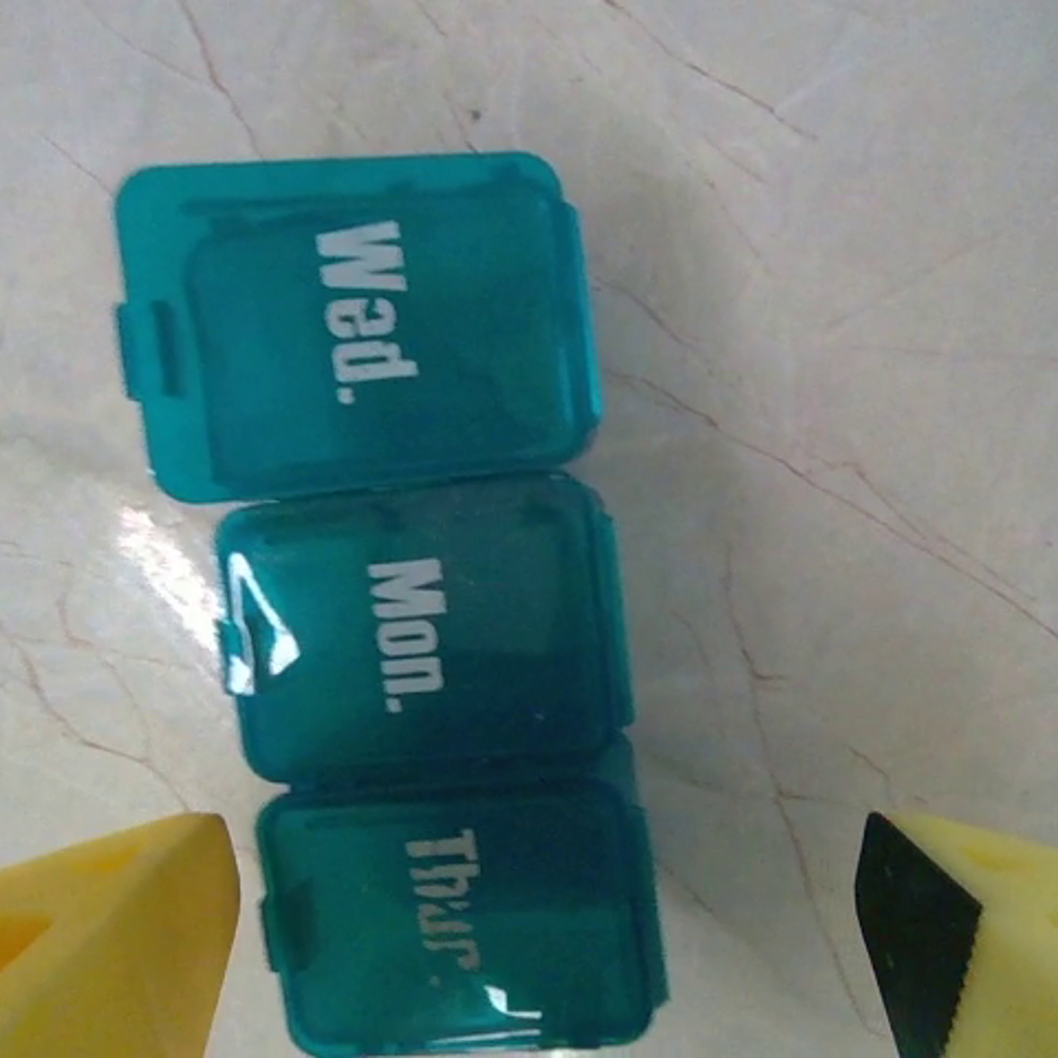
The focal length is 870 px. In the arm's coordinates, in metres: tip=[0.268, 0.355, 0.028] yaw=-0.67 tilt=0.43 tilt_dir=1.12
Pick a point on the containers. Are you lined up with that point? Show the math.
Containers: pixel (391, 662)
Where the gripper would land: (548, 858)
Offset right in the picture ≈ -0.014 m
Offset up in the picture ≈ 0.023 m
Picture right, in the arm's axes = (cos(yaw), sin(yaw)) = (cos(-0.67), sin(-0.67)) = (0.784, -0.621)
Picture up, in the arm's axes = (-sin(yaw), cos(yaw)) = (0.621, 0.784)
Move = offset right × picture right + offset up × picture up = -0.014 × (0.784, -0.621) + 0.023 × (0.621, 0.784) = (0.003, 0.027) m
New position = tip + move = (0.268, 0.355) + (0.003, 0.027) = (0.271, 0.382) m
Length of the move = √(0.003² + 0.027²) = 0.027 m
Lined up (within 0.02 m)? 0.027 ≥ 0.02, so no
